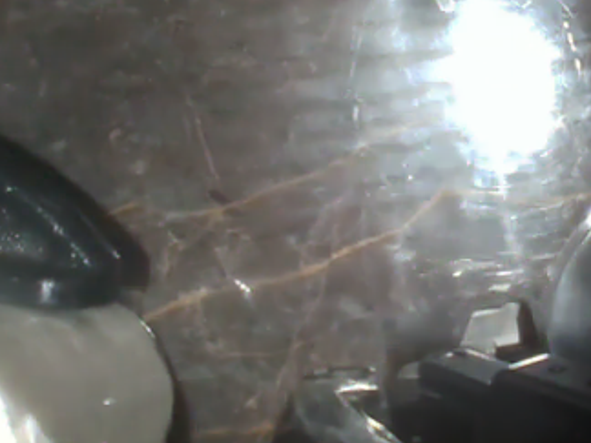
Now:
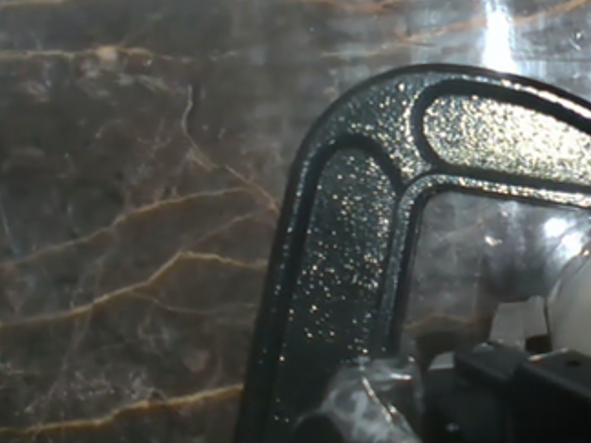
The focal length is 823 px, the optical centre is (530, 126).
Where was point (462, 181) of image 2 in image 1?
out of view
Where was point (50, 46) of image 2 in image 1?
out of view
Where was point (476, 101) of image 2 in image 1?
out of view
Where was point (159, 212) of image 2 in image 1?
out of view
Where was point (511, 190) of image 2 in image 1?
out of view
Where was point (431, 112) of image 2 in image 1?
out of view
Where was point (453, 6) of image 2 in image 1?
out of view
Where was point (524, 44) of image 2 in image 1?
out of view
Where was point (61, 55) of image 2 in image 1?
out of view
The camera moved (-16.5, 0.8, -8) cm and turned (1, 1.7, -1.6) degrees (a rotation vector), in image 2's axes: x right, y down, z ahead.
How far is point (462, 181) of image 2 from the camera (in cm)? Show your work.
Match in image 1: out of view, so can't triangulate
Depth by eye ≈ 27.7 cm
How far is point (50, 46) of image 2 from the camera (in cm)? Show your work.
Match in image 1: out of view, so can't triangulate
Depth by eye ≈ 29.0 cm
